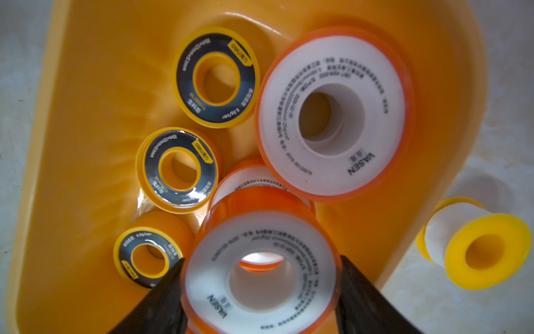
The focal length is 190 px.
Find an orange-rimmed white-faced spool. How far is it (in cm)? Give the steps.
Position in the image: (342, 63)
Endpoints: (256, 115), (413, 112)
Size in pixels = sqrt((413 - 256)**2 + (115 - 112)**2) = 157 px
Actual size ~ 7.3 cm
Distance from the camera = focal length * actual size / size in pixels = 190 * 7.3 / 157 = 8.8 cm
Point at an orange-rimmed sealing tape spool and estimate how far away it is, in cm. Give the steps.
Position in the image: (284, 299)
Endpoints: (186, 260), (340, 260)
Size in pixels = 340 - 186 = 154 px
Actual size ~ 6.9 cm
Distance from the camera = focal length * actual size / size in pixels = 190 * 6.9 / 154 = 8.5 cm
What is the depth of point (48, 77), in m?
0.07
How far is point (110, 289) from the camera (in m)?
0.14
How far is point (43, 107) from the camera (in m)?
0.08
